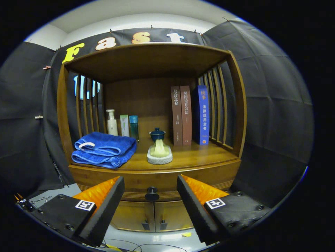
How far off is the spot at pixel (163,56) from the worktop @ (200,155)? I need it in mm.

Approx. 376 millimeters

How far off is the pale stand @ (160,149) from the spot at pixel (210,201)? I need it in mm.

Approx. 238 millimeters

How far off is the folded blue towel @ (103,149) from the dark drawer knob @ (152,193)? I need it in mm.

Approx. 192 millimeters

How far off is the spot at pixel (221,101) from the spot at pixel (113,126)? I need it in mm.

Approx. 470 millimeters

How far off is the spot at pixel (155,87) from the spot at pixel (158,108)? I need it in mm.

Approx. 128 millimeters

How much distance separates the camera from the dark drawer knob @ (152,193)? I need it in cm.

Approx. 23.8 centimeters

